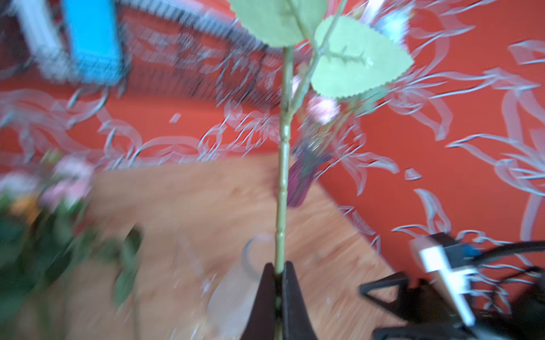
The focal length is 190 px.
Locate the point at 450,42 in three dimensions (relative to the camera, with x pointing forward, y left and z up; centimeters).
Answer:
(53.8, -48.8, 32.1)

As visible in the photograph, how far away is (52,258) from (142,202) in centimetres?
17.5

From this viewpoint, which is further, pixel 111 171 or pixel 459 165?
pixel 459 165

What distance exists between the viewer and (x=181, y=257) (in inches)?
16.37

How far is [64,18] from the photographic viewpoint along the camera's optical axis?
10.07 inches

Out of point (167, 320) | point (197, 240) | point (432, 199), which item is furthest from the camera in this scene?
point (432, 199)

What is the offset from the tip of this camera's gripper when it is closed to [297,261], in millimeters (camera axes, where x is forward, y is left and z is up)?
(426, -56, -199)

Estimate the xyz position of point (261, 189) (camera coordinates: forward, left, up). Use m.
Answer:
(0.667, 0.054, -0.086)

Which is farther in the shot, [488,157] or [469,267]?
[488,157]

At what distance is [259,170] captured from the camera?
745 mm

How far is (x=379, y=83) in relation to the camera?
0.276 ft

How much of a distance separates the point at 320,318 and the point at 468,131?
0.606m

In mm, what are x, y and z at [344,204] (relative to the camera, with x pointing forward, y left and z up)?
(836, -293, -170)

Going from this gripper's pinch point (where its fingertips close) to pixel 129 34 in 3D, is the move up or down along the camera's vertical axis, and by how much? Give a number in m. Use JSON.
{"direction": "up", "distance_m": 0.295}

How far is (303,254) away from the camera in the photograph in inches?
21.49

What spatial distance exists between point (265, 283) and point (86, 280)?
0.439m

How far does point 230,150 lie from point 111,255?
45.6 centimetres

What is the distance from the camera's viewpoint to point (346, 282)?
536 millimetres

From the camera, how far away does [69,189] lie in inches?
13.90

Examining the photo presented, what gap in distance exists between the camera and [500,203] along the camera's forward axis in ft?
1.628

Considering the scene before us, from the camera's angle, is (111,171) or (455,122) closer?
(111,171)

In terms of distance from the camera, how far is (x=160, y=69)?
1.490 ft

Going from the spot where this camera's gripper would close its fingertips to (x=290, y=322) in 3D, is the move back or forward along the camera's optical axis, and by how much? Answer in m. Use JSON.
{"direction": "back", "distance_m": 0.034}

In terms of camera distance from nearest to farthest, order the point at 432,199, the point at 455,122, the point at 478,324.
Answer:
the point at 478,324, the point at 455,122, the point at 432,199

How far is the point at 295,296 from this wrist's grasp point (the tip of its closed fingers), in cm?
2.5

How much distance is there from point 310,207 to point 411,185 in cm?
34.3

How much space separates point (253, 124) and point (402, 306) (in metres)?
0.626
